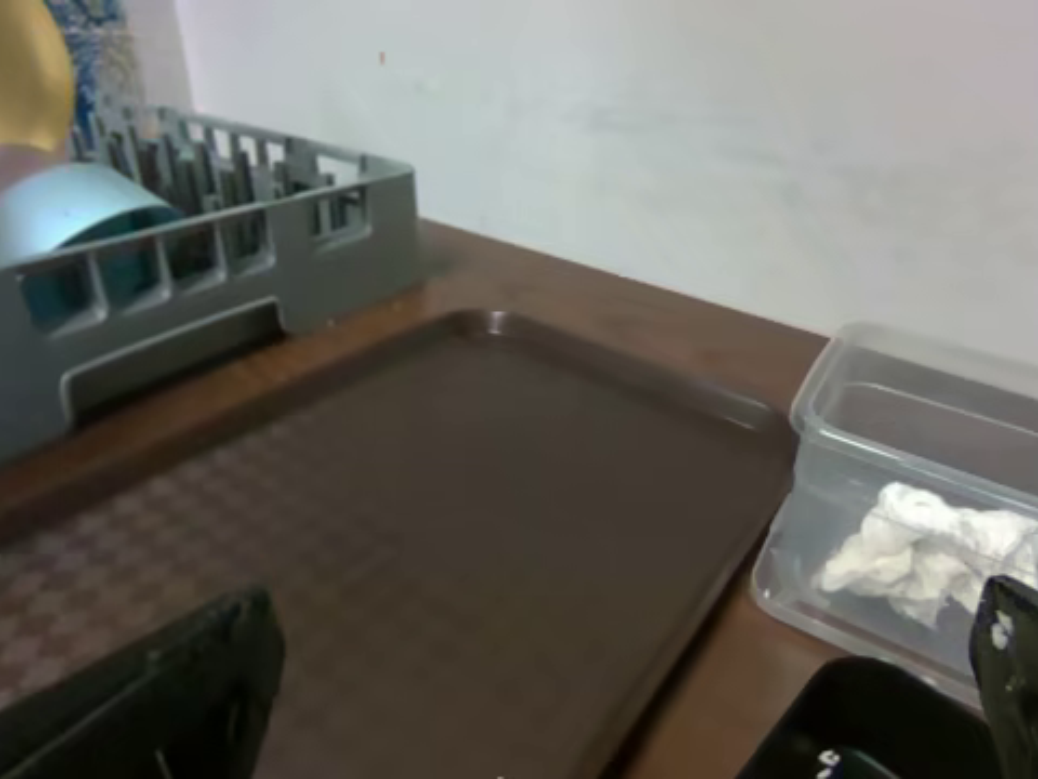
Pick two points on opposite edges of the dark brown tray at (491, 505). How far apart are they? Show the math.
Actual size ~ 35.2 cm
Opposite edges: (9, 546), (751, 546)
Size in pixels = 751 - 9 = 742 px
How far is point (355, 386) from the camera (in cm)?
46.5
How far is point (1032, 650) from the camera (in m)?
0.080
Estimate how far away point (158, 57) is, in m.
0.885
